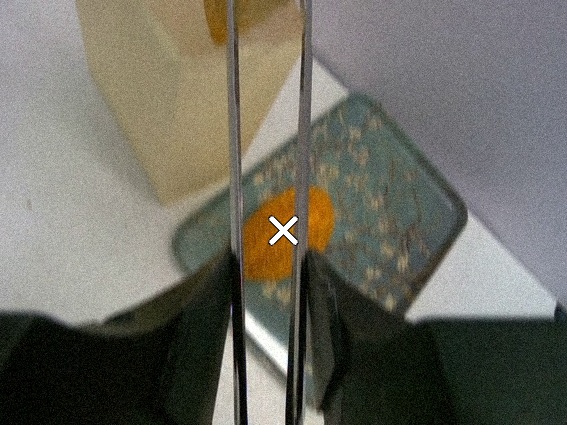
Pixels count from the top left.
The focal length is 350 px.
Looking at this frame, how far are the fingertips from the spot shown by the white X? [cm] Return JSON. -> {"estimate_cm": 28}
